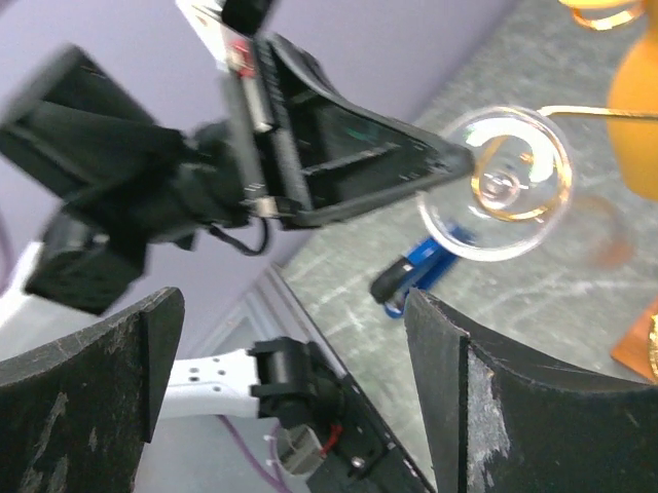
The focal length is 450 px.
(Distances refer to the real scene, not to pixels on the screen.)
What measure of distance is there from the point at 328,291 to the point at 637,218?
40.3 cm

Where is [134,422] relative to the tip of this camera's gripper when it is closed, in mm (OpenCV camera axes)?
(-36, 25, -42)

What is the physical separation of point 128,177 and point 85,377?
19.9cm

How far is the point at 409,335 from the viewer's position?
14.3 cm

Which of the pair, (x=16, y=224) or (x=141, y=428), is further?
(x=16, y=224)

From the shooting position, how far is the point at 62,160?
0.241 m

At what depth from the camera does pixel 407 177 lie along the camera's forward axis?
0.219 meters

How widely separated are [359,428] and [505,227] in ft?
1.385

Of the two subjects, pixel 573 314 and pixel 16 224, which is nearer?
pixel 573 314

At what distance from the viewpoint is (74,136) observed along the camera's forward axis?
23.4 centimetres

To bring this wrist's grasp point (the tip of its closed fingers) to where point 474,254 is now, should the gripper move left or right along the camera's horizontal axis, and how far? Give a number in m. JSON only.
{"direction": "right", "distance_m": 0.077}

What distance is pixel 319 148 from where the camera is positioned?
0.763 feet

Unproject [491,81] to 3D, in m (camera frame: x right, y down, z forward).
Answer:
(0.251, -0.255, 0.697)

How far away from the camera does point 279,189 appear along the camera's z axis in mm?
228

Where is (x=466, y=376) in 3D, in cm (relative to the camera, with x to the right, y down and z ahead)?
(2.8, 2.7, 9.3)

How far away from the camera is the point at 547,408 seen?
0.062m

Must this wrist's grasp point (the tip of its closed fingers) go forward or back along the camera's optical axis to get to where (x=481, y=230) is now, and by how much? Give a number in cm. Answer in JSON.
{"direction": "forward", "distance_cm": 5.2}

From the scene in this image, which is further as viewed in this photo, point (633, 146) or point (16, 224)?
point (16, 224)

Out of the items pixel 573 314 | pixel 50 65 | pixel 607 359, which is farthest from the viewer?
pixel 573 314

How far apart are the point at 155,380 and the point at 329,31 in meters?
0.619

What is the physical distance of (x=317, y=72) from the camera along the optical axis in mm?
251

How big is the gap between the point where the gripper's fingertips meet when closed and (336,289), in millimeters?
541

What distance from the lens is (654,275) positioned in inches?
17.52

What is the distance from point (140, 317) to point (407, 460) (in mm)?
468

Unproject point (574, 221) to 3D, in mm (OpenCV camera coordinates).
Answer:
(279, -29, 517)

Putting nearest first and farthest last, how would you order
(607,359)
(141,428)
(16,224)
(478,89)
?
(141,428) < (607,359) < (16,224) < (478,89)

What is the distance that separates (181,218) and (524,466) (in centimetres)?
24.0
